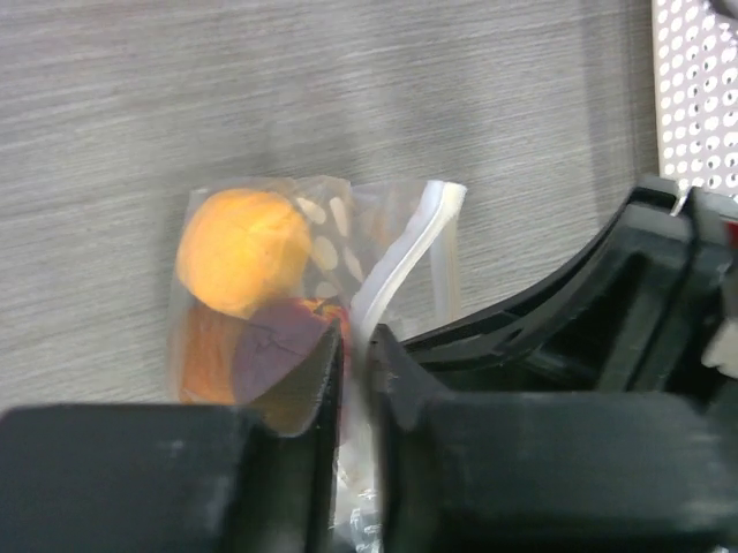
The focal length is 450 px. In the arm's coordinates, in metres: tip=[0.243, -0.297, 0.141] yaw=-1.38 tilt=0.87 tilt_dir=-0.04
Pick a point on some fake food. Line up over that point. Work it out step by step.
Fake food: pixel (243, 247)
Where the gripper would land: (307, 301)
Error right in the image ≈ -0.037 m
Error up in the image ≈ 0.031 m
Image right, in the arm's axes = (cos(yaw), sin(yaw)) = (cos(-1.38), sin(-1.38)) = (0.190, -0.982)
Image up, in the arm's axes = (-sin(yaw), cos(yaw)) = (0.982, 0.190)
Move = error right * image right + error up * image up = -0.037 * (0.190, -0.982) + 0.031 * (0.982, 0.190) = (0.023, 0.042) m
New position = tip + move = (0.243, -0.297) + (0.023, 0.042) = (0.266, -0.255) m
Length of the move = sqrt(0.023^2 + 0.042^2) = 0.048 m
Lined up to begin with (within 0.02 m)? 0.048 >= 0.02, so no
